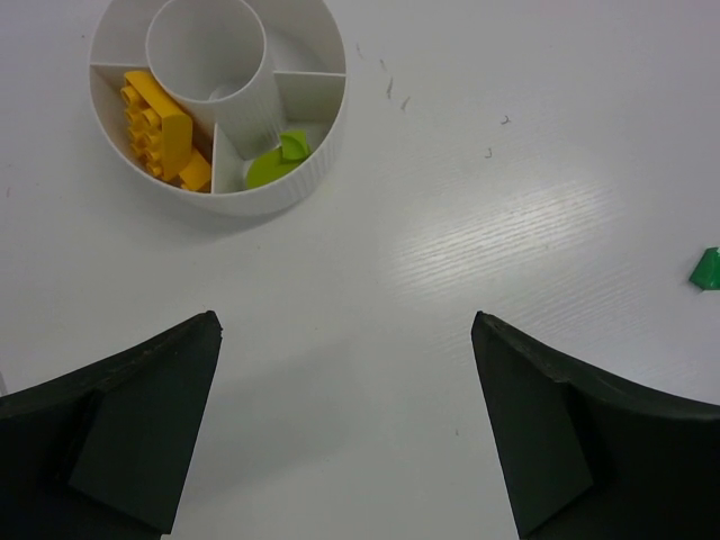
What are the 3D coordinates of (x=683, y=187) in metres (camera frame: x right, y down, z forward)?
(0.262, -0.068, 0.358)

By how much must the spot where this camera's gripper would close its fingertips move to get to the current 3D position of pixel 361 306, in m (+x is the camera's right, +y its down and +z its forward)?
(0.005, 0.009, 0.190)

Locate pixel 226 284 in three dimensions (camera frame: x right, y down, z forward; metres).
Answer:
(-0.105, 0.010, 0.335)

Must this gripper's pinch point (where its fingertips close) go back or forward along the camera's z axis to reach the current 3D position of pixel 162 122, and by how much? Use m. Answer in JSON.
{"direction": "forward", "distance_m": 0.078}

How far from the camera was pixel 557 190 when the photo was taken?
13.89 inches

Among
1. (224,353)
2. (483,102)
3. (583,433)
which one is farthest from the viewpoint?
(483,102)

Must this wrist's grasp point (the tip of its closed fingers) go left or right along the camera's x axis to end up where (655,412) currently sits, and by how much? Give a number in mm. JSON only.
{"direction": "right", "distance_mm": 49}

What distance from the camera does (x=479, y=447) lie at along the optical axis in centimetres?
33.6

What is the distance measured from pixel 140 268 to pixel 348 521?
24.7cm

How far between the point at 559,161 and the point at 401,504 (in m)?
0.296

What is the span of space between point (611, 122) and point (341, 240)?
24.2cm

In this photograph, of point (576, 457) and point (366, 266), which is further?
point (366, 266)

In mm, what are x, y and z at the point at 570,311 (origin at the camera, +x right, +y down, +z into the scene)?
(163, 32, 346)

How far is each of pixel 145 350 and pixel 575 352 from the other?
0.326 metres

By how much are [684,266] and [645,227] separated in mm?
44

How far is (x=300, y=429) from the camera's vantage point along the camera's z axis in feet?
1.083

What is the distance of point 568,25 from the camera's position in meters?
0.363

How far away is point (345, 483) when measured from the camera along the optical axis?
1.080 ft

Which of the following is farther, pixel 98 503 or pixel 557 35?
pixel 557 35

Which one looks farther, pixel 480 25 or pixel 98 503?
pixel 480 25

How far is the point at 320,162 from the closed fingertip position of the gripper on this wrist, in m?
0.148

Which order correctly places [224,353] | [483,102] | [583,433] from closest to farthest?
[583,433] < [224,353] < [483,102]

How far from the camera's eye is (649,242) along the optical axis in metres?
0.353

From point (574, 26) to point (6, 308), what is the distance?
501 millimetres

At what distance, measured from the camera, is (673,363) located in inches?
13.68

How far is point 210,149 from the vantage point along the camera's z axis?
0.285 meters

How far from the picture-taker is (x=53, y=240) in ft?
1.087
